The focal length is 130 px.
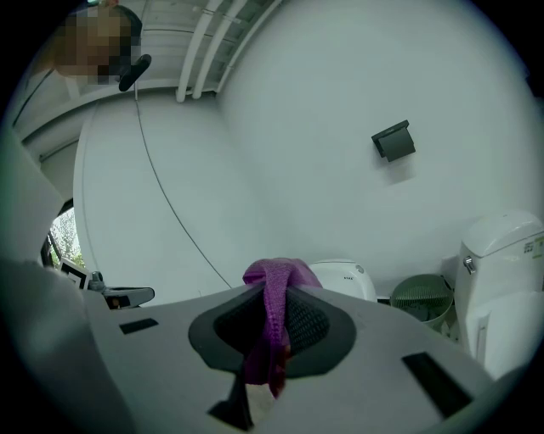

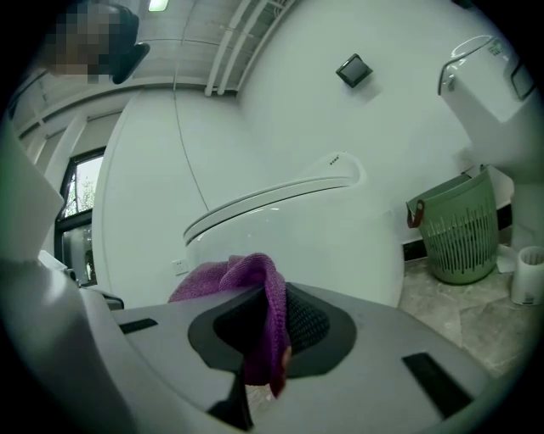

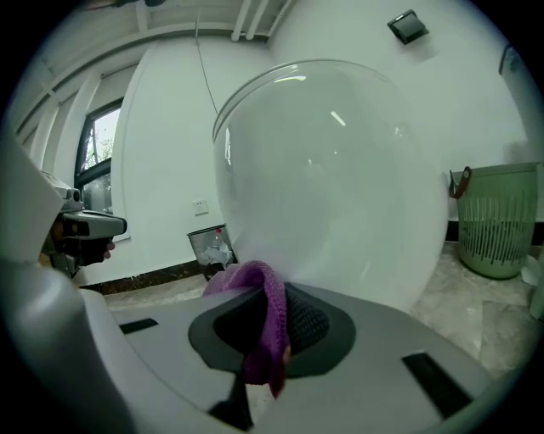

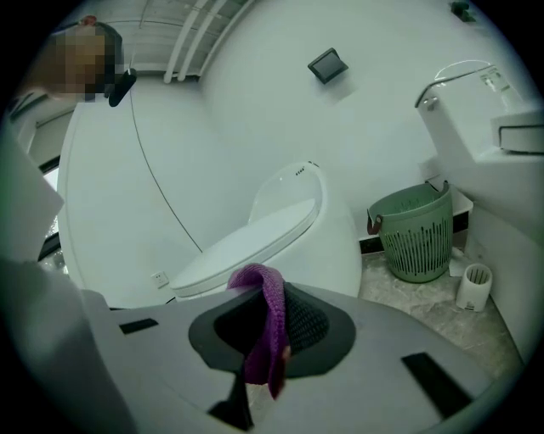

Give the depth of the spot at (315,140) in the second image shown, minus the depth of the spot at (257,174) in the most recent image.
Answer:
-10.1 inches.
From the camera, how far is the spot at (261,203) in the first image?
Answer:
Roughly 51.2 inches.
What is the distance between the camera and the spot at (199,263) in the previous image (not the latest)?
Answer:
Roughly 24.9 inches.
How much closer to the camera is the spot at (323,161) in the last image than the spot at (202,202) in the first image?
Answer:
9.7 inches.
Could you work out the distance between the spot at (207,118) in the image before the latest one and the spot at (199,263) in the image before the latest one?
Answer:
Roughly 40.3 inches.
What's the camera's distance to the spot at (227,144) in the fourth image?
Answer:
Roughly 46.6 inches.
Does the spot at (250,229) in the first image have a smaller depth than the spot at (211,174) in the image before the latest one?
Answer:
No.
